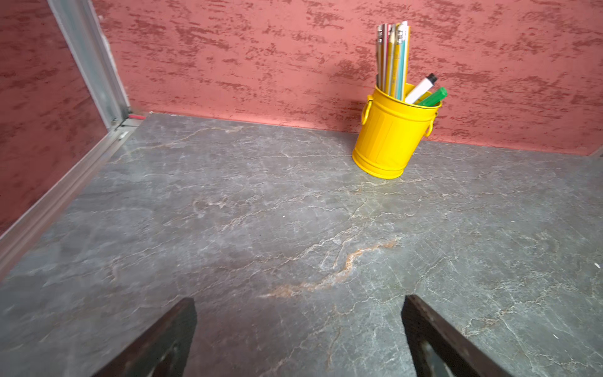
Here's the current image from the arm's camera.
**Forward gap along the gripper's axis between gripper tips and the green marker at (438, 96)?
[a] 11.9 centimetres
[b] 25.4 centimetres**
[b] 25.4 centimetres

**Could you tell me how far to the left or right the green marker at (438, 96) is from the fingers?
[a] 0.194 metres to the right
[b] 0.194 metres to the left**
[a] 0.194 metres to the right

